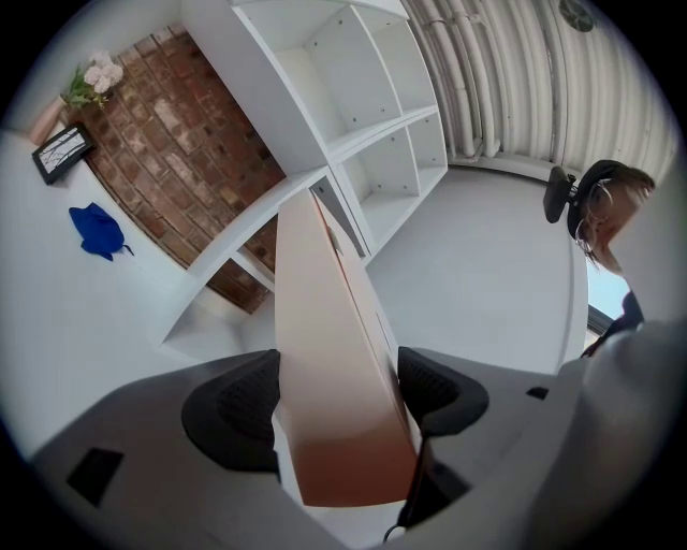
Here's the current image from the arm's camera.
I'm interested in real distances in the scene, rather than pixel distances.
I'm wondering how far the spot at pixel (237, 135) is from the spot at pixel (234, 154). about 0.062 meters
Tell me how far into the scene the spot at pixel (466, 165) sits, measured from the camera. about 1.120 meters
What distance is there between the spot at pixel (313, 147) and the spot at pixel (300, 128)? about 0.049 meters
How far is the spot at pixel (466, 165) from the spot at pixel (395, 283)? about 1.413 meters
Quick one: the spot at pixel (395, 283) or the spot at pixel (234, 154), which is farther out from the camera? the spot at pixel (395, 283)
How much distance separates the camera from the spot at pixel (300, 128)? about 0.251 meters
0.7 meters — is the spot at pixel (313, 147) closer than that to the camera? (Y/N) Y
